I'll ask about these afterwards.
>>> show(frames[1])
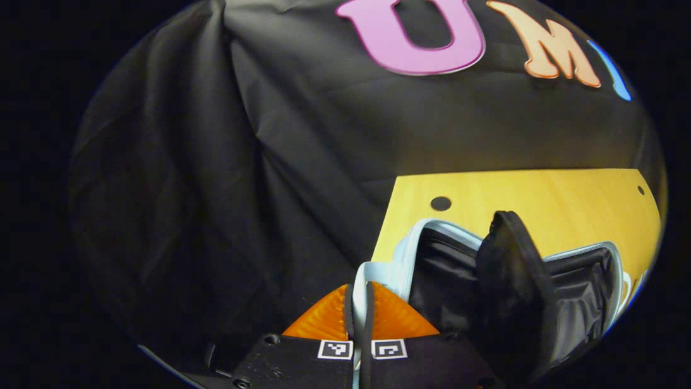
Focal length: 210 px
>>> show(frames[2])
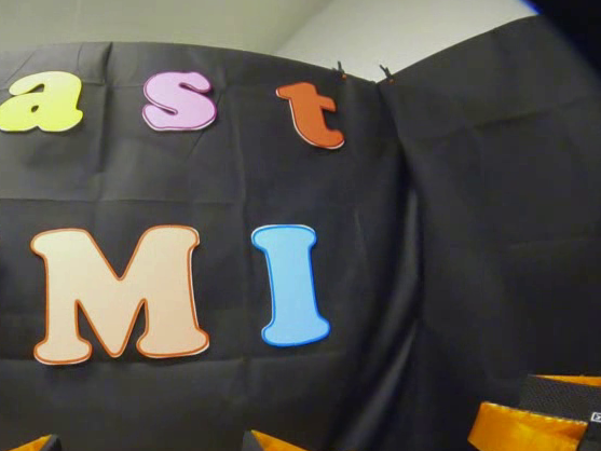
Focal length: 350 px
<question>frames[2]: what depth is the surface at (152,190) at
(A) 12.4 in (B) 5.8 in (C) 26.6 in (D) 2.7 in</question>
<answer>C</answer>
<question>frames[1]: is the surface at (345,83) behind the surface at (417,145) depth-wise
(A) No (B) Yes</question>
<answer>A</answer>
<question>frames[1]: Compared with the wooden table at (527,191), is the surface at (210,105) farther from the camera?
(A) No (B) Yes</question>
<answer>B</answer>
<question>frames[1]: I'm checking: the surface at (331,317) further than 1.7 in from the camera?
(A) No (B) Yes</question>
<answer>B</answer>
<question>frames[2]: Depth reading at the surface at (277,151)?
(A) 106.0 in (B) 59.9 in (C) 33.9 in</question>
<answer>C</answer>
